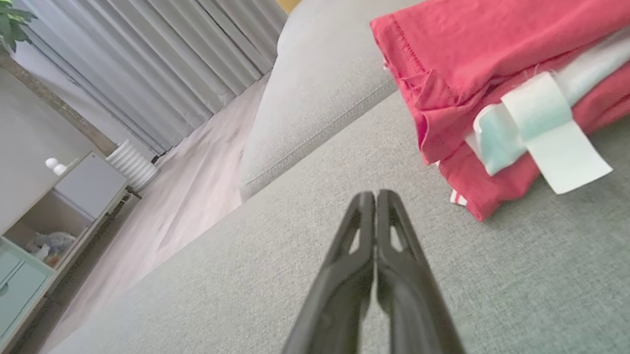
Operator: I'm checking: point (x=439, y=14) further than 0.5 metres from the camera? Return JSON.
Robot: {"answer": false}
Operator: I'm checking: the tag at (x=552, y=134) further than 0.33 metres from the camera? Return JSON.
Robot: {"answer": false}
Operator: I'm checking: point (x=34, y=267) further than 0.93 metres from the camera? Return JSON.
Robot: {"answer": true}
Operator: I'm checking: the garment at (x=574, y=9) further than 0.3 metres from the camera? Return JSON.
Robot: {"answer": false}
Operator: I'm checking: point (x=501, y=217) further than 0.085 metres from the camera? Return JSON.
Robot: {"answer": true}
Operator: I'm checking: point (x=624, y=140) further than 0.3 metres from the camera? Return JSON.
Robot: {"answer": false}
